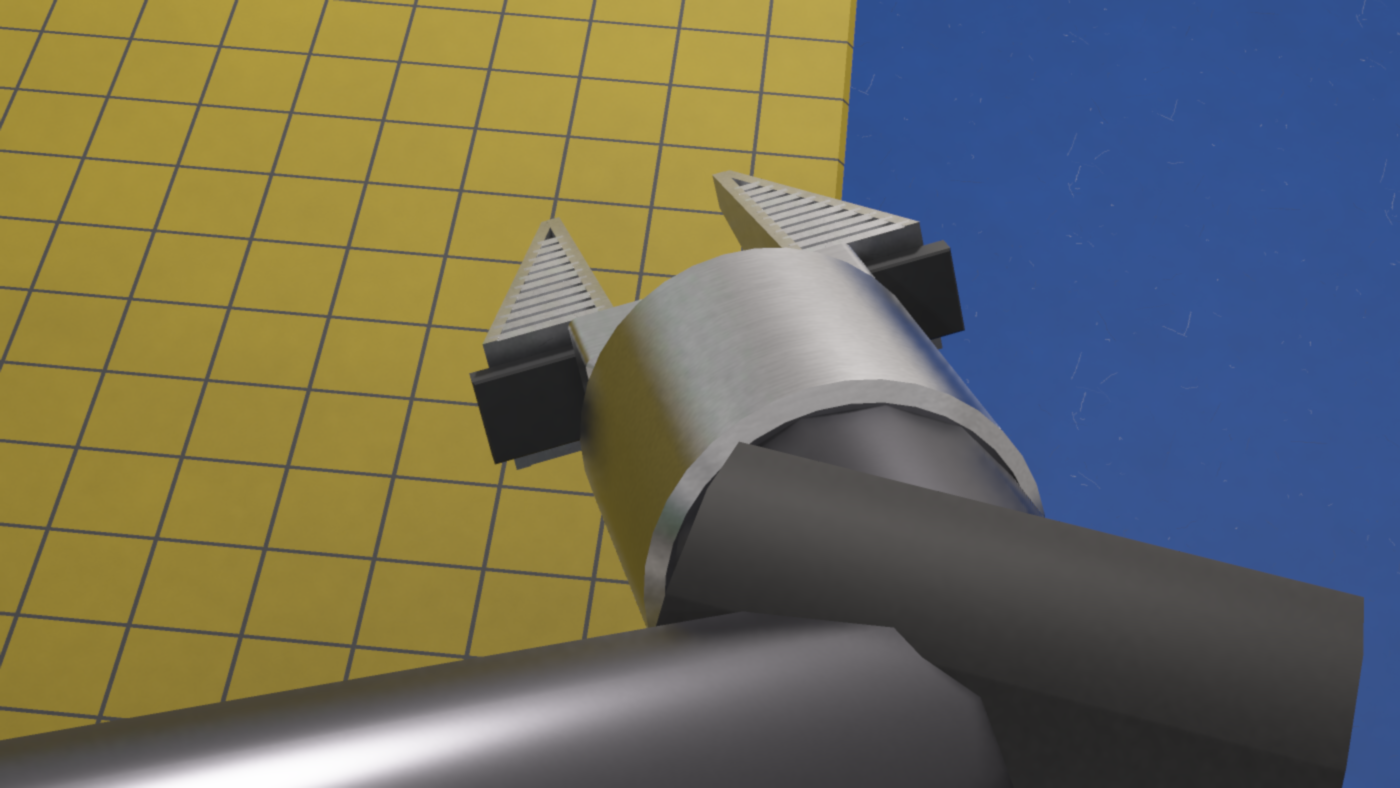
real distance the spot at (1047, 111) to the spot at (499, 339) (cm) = 141.1
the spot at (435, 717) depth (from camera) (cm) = 28.0
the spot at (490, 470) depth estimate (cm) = 65.4
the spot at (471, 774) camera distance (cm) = 27.4
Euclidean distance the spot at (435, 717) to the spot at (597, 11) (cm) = 53.4
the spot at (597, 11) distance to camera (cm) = 79.0
